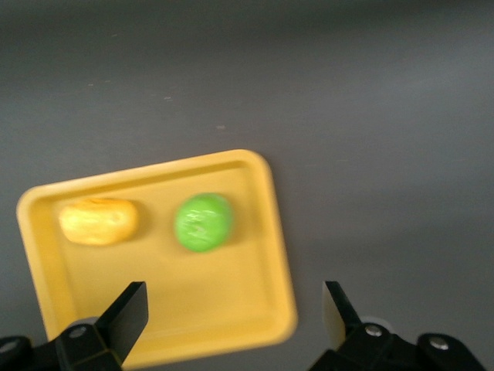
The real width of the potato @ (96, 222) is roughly 2 inches.
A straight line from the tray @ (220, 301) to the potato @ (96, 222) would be 8 inches long.
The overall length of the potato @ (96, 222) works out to 4 inches.
